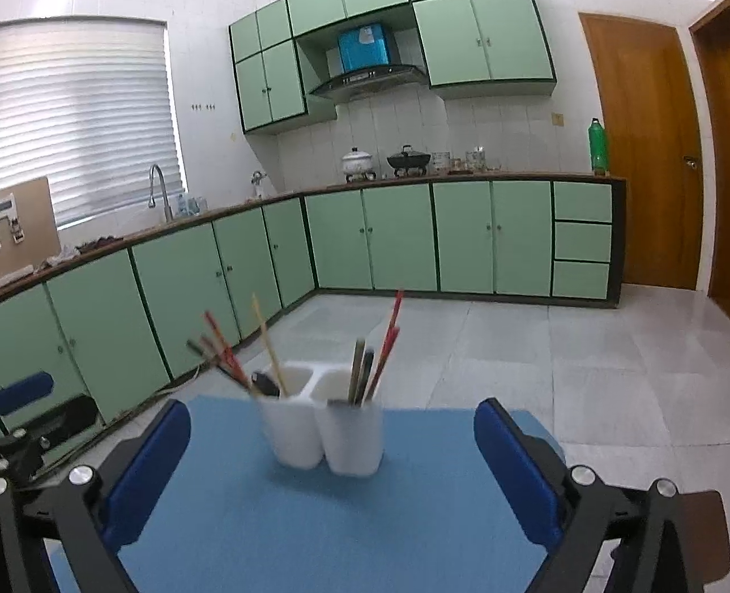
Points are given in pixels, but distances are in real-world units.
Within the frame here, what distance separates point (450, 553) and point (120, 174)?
7.314ft

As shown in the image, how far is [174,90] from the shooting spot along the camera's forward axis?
180.4cm

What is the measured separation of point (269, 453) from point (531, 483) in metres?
0.42

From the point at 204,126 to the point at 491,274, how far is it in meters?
2.19

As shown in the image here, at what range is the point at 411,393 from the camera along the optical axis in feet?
4.34

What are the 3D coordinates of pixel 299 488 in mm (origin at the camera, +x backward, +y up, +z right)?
(-365, -229, -75)

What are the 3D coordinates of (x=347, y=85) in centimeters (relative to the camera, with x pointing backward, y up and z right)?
(-199.8, 139.6, -8.6)

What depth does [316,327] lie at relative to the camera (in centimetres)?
201.2

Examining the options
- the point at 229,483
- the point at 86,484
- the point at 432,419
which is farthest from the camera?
the point at 432,419

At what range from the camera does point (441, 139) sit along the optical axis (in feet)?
7.46

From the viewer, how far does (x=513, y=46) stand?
1.47 m

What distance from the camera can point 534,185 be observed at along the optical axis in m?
1.68

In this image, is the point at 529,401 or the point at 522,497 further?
the point at 529,401

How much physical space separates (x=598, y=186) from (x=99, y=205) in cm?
275.5

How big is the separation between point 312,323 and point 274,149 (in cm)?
167.9

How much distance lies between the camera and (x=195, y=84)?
194.7 centimetres

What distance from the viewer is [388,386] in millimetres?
1391

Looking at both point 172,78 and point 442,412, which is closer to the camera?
point 442,412

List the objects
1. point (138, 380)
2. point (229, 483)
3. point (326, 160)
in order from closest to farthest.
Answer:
point (229, 483)
point (138, 380)
point (326, 160)

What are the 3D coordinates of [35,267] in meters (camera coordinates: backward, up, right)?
(-0.966, 0.140, -1.376)

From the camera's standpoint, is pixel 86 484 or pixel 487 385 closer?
pixel 86 484

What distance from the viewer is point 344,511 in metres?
0.33

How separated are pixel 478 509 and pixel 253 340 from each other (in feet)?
5.88
